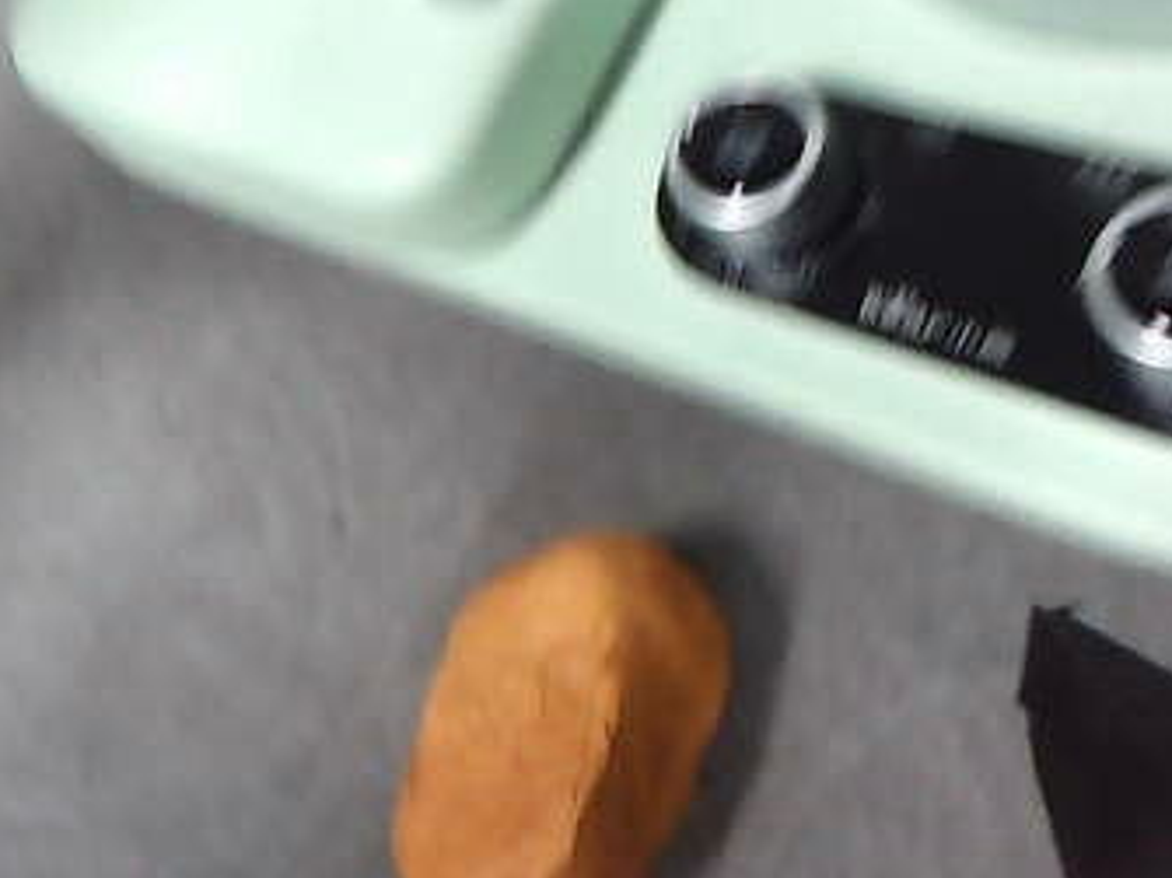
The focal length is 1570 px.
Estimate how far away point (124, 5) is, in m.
0.40
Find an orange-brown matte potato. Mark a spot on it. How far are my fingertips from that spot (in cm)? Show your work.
Where the fingertips would meet: pixel (450, 671), depth ≈ 12.3 cm
Orange-brown matte potato: pixel (575, 697), depth ≈ 31.4 cm
Forward = object depth - fingertip depth = 31.4 - 12.3 = 19.1 cm
Right of the fingertips ≈ 2.6 cm
Down from the fingertips ≈ 5.1 cm
Distance = sqrt(forward^2 + right^2 + down^2) = sqrt(19.1^2 + 2.6^2 + 5.1^2) = 19.9 cm
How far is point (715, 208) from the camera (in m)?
0.31
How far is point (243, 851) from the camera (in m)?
0.39
